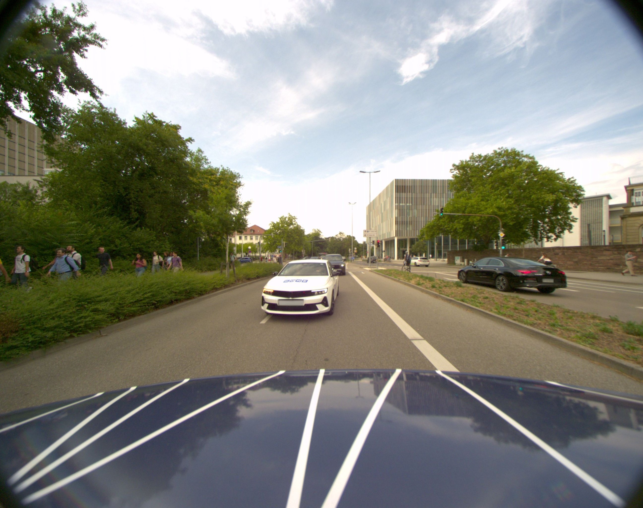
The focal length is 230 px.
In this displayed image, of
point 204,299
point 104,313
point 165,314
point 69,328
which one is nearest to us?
point 69,328

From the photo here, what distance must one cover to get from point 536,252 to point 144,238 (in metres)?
34.8

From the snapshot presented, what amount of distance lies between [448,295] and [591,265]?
21.5 m

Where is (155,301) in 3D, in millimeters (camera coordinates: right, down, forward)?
(-4581, 1216, 6181)

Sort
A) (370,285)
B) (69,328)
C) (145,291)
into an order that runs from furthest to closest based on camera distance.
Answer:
1. (370,285)
2. (145,291)
3. (69,328)

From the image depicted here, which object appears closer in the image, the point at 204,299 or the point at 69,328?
the point at 69,328

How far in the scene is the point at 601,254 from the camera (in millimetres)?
18689

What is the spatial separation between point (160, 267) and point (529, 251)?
34.0m

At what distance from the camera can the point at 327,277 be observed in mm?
7767

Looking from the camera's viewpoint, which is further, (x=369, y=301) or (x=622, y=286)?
(x=622, y=286)

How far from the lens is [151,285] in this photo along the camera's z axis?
20.7 ft

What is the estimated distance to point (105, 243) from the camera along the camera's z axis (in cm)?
1241

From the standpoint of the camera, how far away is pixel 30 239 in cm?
881

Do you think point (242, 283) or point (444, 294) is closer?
point (444, 294)

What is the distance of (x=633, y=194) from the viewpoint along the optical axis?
28827mm

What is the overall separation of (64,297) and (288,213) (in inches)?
2257

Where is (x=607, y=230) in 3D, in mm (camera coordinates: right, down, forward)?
(59379, -5506, 47036)

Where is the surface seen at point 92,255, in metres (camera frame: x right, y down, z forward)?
(-12.25, -0.04, 11.99)

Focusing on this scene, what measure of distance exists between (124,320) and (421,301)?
8.18m

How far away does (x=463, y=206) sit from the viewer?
2824 centimetres

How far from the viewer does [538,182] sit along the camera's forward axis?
85.6ft

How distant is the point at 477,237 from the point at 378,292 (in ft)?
102

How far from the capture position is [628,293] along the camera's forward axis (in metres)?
10.1
